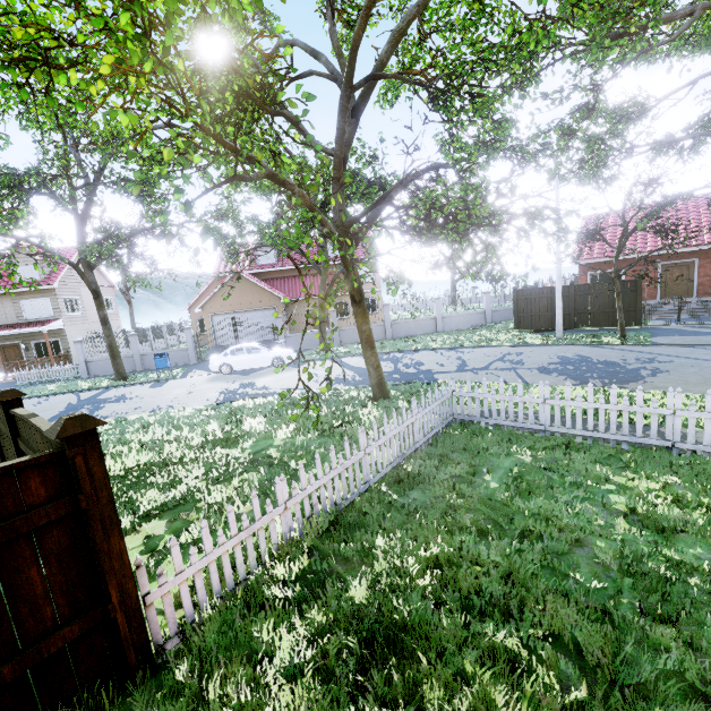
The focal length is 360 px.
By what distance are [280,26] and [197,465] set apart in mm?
7355

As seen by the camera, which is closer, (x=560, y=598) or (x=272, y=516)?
(x=560, y=598)

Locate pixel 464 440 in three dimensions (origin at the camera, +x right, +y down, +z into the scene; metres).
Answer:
(2.27, 1.78, 7.51)

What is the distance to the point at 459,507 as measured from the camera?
521 cm

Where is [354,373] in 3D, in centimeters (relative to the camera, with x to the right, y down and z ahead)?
(-2, 80, 1623)

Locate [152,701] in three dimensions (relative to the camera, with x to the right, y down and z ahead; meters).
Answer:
(-1.77, 3.03, 3.16)

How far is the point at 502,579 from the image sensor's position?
13.1 feet

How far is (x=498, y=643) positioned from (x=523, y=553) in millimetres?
1175

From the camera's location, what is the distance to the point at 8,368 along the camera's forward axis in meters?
27.0

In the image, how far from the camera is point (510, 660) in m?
3.14

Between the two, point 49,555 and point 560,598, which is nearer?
point 49,555

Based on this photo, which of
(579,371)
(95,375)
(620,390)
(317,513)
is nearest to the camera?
(317,513)

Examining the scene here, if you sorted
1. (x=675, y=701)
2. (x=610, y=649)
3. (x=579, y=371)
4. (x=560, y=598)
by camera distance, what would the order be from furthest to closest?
(x=579, y=371), (x=560, y=598), (x=610, y=649), (x=675, y=701)

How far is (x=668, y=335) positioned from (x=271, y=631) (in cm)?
1964

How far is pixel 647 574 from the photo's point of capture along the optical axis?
151 inches

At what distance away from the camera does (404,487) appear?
19.0ft

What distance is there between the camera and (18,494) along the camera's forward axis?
2695 mm

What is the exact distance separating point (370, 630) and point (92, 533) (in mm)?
2605

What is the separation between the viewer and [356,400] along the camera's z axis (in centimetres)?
1164

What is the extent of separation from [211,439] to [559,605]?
25.8 feet

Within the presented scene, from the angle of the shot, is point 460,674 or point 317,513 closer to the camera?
point 460,674

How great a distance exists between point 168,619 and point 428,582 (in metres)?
2.65

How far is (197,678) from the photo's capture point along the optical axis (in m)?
3.09
